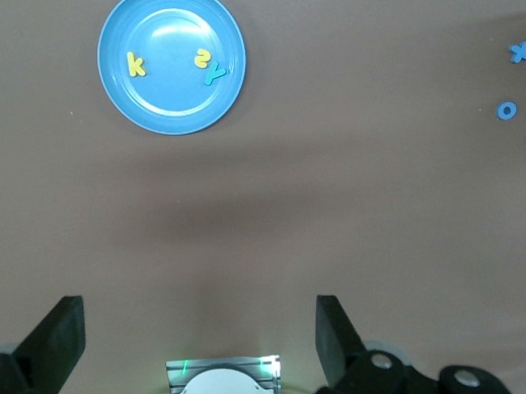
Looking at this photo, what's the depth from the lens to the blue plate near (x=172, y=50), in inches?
21.1 inches.
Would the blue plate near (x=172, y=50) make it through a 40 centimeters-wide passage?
Yes.
